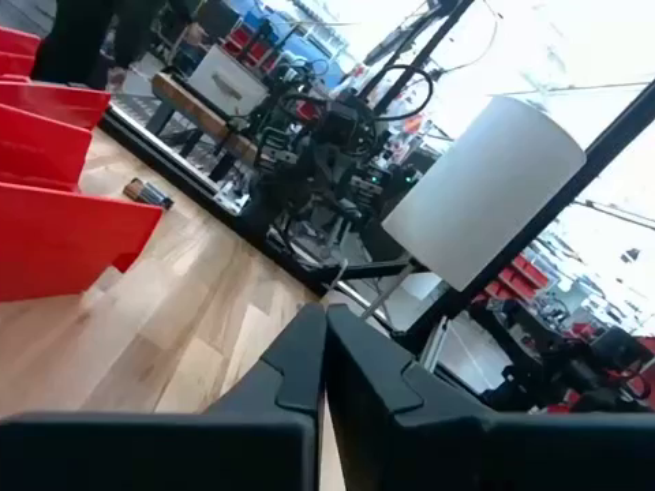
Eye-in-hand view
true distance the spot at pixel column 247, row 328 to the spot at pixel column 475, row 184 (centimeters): 35.9
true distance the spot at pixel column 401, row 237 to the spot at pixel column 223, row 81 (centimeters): 144.9
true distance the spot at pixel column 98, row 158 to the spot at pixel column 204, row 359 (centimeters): 35.5
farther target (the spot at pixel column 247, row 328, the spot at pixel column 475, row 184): spot at pixel column 475, row 184
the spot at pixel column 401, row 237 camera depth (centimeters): 64.1
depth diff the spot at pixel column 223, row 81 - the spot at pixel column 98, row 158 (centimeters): 122.6
